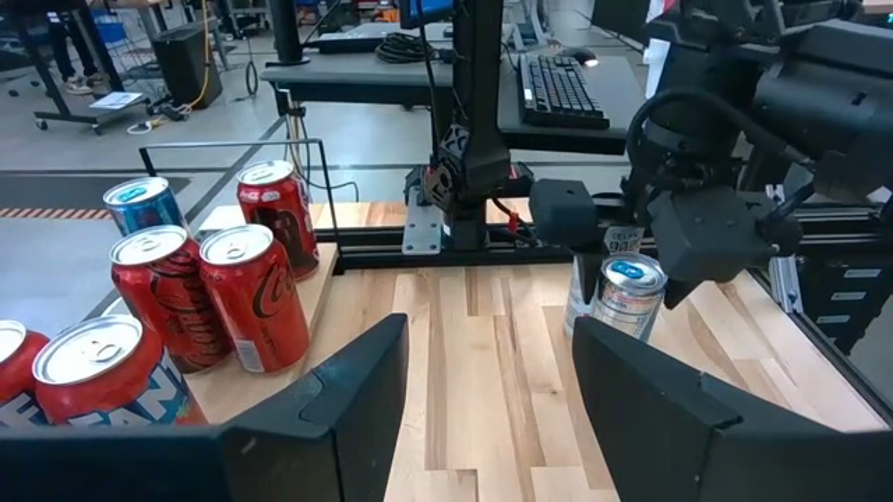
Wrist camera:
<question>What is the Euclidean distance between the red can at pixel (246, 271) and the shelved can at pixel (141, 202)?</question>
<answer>Around 14.3cm, point to point.</answer>
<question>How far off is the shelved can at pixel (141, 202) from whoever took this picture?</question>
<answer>I'd estimate 39.0cm.</answer>
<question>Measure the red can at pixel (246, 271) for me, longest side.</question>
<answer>Somewhere around 12.6cm.</answer>
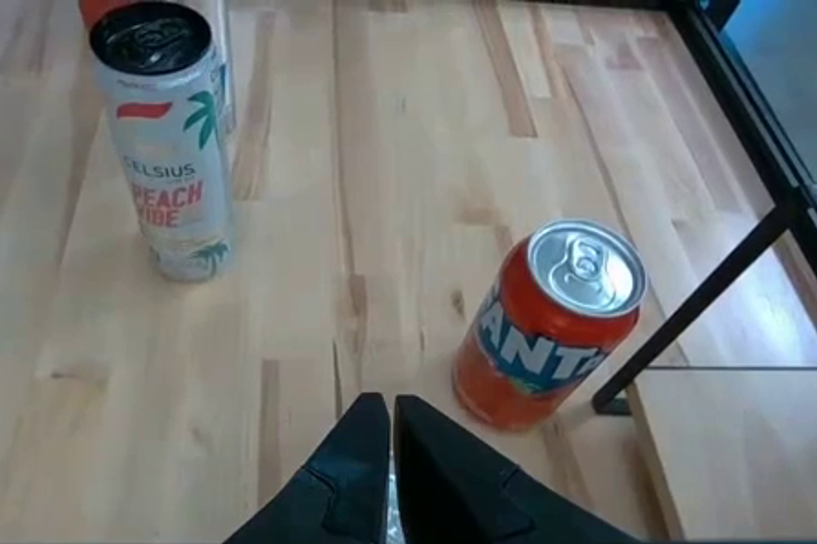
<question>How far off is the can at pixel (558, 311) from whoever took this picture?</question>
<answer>I'd estimate 25.2cm.</answer>
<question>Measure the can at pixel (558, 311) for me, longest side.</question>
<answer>Somewhere around 12.5cm.</answer>
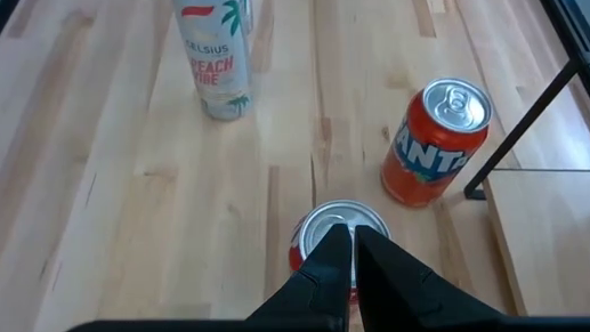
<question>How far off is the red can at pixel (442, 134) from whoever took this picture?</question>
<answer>I'd estimate 27.2cm.</answer>
